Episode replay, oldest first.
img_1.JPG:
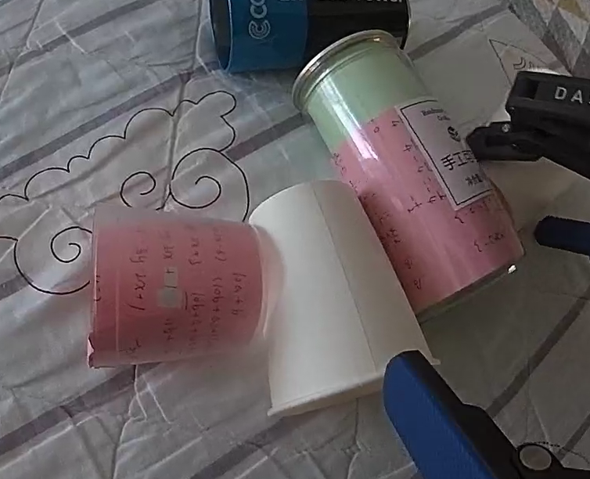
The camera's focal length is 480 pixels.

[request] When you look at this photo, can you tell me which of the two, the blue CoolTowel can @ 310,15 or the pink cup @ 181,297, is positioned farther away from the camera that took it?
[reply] The blue CoolTowel can.
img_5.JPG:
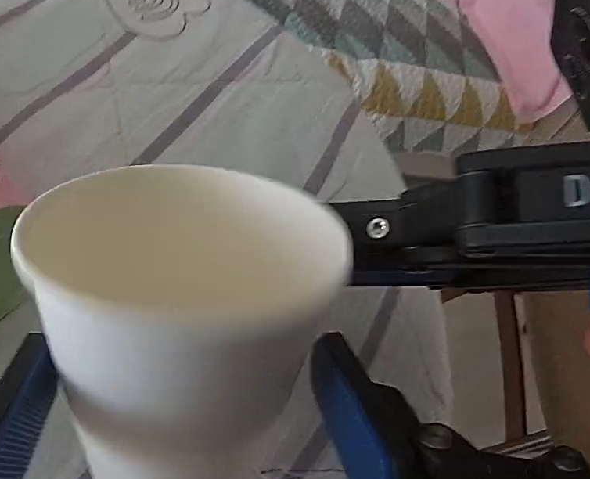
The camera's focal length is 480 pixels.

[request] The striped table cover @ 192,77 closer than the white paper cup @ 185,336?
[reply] No.
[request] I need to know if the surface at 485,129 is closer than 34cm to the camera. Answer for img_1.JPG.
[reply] Yes.
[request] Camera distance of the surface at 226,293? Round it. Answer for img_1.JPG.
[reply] 18cm.
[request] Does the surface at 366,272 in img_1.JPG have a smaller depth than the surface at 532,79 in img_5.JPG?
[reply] Yes.
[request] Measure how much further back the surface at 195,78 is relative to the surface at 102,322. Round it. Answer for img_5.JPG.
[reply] 16cm.
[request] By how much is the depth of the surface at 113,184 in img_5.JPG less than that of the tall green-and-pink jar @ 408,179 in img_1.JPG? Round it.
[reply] 9cm.
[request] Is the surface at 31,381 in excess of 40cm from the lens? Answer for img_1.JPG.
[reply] No.
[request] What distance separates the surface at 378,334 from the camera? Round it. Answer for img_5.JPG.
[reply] 21cm.
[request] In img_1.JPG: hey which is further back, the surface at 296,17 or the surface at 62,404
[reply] The surface at 296,17.
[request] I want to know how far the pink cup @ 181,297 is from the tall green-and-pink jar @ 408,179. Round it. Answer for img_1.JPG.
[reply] 11cm.
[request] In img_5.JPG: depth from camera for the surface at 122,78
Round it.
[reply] 23cm.
